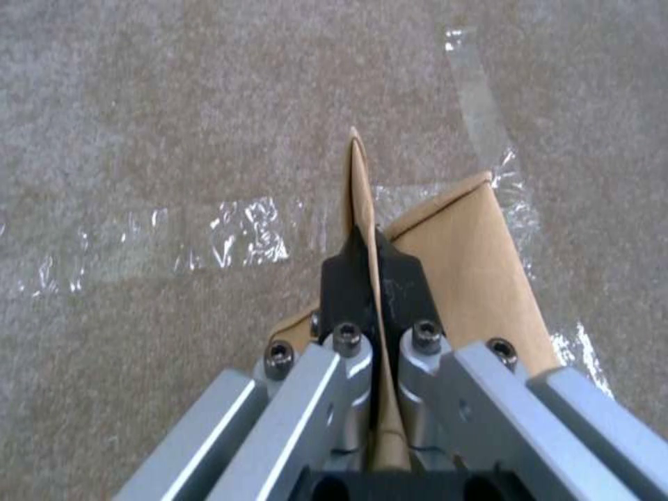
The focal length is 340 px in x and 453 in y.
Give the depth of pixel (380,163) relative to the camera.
approx. 286 mm

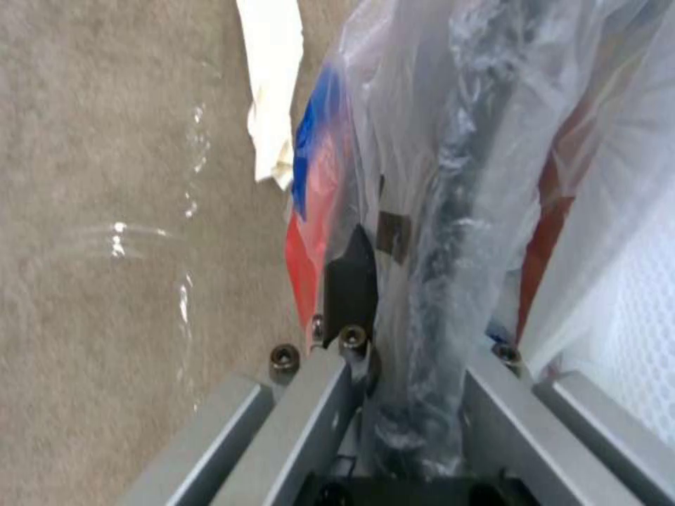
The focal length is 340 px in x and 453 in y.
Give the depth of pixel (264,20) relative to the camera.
approx. 459 mm

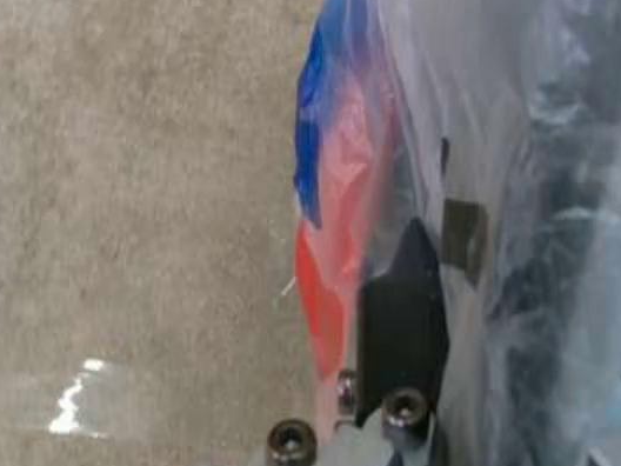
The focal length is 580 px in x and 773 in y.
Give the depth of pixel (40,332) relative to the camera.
approx. 461 mm

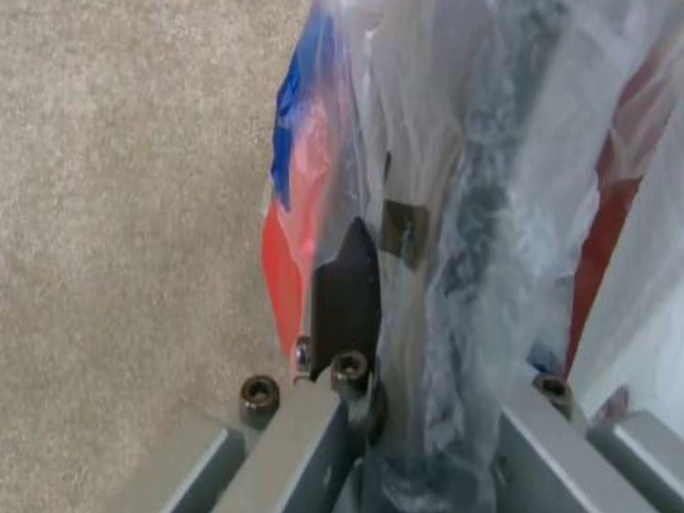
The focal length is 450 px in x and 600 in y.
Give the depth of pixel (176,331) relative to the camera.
approx. 408 mm

